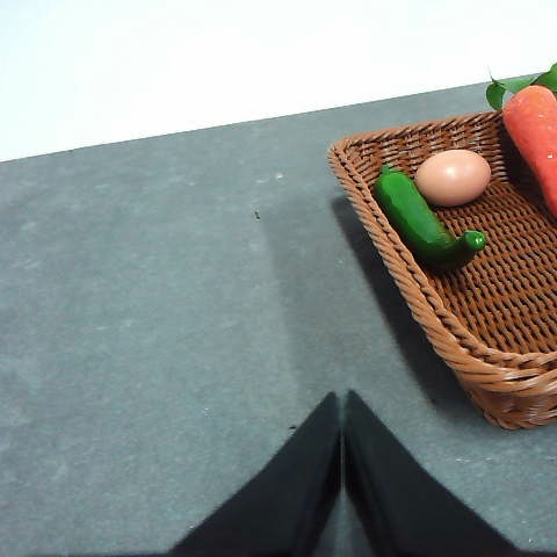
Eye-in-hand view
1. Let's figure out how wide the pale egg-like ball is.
~2.3 inches.
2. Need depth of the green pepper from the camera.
~14.1 inches.
